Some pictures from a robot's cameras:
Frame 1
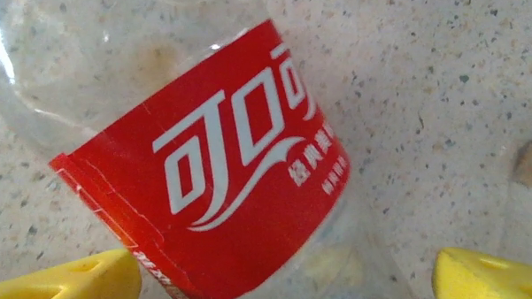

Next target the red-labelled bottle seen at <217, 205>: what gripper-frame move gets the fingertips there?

1.4 centimeters left / 2.7 centimeters up / 1.0 centimeters back.

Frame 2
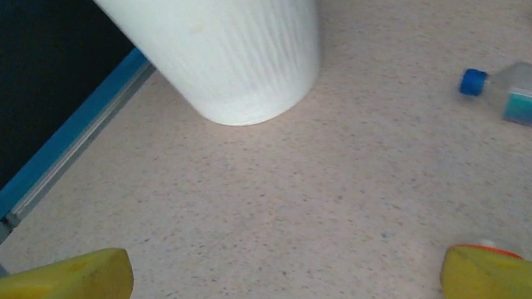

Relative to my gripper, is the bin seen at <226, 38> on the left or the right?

Left.

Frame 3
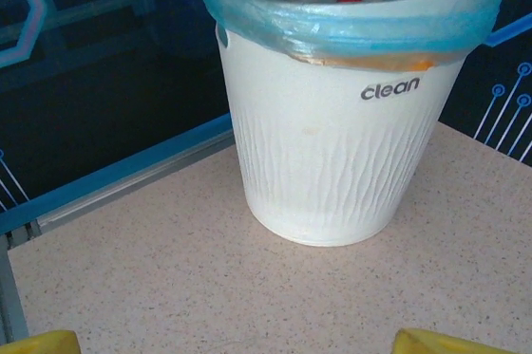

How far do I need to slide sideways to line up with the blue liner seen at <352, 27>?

8.4 centimeters right.

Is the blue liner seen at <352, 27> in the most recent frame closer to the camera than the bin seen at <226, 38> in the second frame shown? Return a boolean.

True

